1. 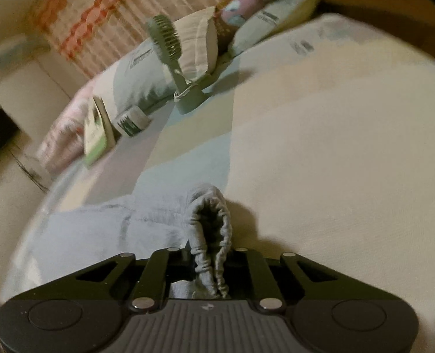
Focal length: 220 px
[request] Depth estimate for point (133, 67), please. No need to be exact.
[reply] 0.58 metres.
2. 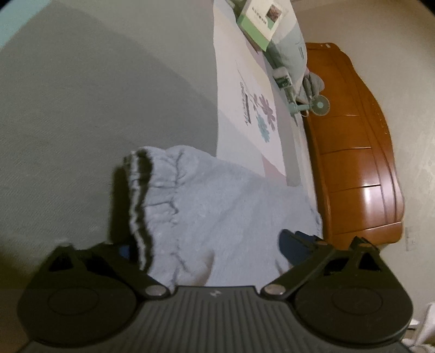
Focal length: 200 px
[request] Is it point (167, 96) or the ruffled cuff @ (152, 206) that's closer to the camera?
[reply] The ruffled cuff @ (152, 206).
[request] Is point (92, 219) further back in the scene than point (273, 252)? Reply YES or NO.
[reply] NO.
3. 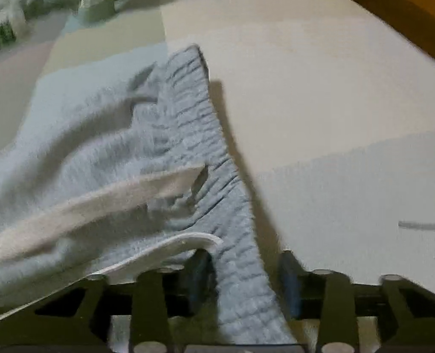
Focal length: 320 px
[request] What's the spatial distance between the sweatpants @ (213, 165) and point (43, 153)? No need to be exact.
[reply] 0.10 metres.
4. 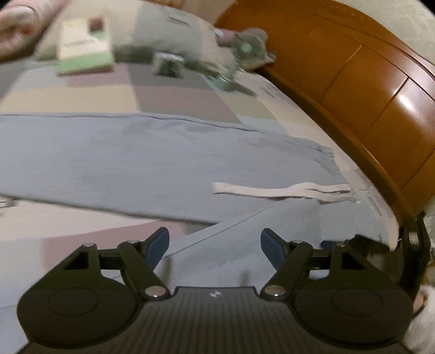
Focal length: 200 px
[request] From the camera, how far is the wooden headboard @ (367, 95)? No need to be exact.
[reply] 0.59 metres.
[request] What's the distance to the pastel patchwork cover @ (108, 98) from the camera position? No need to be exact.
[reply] 0.35 metres.
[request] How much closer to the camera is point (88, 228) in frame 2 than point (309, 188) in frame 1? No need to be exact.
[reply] 0.04 metres.
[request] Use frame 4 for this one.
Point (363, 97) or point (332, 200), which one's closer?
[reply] Point (332, 200).
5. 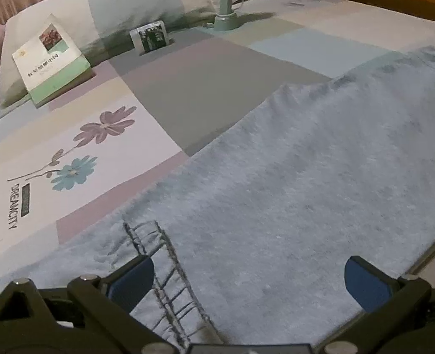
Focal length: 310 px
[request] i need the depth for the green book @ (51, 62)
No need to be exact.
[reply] 0.67 metres.
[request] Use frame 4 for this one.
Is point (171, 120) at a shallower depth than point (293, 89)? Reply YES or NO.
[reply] YES.
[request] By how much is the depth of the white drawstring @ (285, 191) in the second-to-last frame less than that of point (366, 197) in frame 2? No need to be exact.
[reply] 0.67 metres.
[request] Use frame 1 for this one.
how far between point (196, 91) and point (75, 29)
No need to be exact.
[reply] 2.71 metres.
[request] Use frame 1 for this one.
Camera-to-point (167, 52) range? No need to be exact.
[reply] 0.33 metres.
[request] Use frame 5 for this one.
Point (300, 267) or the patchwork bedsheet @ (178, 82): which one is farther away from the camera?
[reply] The patchwork bedsheet @ (178, 82).
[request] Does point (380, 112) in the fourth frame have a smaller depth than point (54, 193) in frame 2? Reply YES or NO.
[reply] NO.
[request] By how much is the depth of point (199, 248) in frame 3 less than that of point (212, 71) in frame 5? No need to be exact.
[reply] 0.38 metres.
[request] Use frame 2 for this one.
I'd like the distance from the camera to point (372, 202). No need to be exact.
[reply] 0.98 metres.
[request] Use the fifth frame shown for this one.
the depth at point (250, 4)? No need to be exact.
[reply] 0.92 metres.
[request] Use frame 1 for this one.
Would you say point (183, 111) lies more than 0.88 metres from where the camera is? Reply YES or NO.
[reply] NO.
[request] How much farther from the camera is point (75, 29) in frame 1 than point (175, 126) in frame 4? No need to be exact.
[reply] 1.38 metres.
